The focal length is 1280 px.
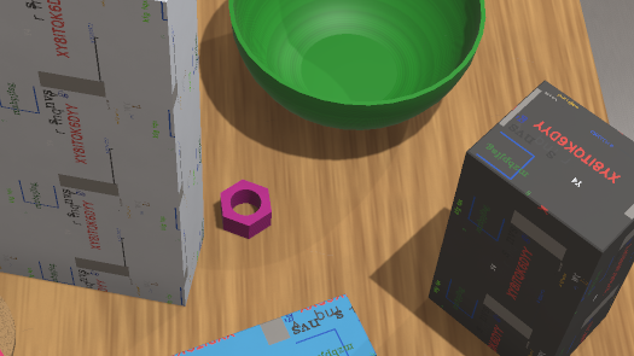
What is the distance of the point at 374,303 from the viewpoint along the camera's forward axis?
82.5 centimetres

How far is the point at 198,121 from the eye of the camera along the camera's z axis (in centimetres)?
73.4

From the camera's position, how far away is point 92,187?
2.355 feet

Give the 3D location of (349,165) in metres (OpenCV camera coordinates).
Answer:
(0.022, -0.008, 0.885)

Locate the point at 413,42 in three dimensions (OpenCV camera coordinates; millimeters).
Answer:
(70, -98, 936)

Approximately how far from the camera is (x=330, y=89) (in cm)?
91.6

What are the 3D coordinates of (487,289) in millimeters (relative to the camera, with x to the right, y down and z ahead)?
(101, 66, 769)

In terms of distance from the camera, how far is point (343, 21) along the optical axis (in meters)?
0.95

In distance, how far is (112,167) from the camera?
27.43 inches

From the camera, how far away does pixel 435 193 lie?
2.873ft

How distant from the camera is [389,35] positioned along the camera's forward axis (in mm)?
944

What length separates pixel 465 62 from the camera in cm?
84.3
